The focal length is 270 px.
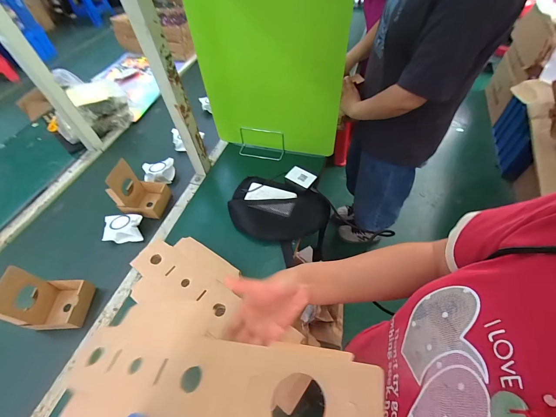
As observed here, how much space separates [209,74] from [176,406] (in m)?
0.732

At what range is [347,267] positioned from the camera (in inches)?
16.28

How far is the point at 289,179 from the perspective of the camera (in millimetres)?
780

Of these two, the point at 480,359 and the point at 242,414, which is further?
the point at 242,414

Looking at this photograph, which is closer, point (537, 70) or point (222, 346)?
point (222, 346)

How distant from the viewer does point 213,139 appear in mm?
1150

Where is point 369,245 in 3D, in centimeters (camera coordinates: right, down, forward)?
(50.3, 20.4, 148.3)

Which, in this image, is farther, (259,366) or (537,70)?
(537,70)

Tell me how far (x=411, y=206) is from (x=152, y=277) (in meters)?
1.489

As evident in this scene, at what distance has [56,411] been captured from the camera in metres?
0.515

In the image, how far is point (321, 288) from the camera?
0.399m

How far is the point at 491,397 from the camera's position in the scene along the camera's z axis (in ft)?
0.570

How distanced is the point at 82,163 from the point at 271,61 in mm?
791

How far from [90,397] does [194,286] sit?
28.1cm

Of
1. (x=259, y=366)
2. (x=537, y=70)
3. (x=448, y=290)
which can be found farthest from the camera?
(x=537, y=70)

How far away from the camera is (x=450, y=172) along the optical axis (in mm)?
1921

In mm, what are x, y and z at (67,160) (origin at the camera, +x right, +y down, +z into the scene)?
(-786, -178, 1007)

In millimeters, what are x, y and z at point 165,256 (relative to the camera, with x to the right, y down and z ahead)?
(-280, 119, 669)

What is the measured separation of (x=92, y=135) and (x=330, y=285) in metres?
1.010

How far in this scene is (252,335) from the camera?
36.8 cm

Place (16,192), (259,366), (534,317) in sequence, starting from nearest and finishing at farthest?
(534,317)
(259,366)
(16,192)

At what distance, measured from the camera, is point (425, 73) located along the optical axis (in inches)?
25.42

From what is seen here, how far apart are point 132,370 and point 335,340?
1.001 metres
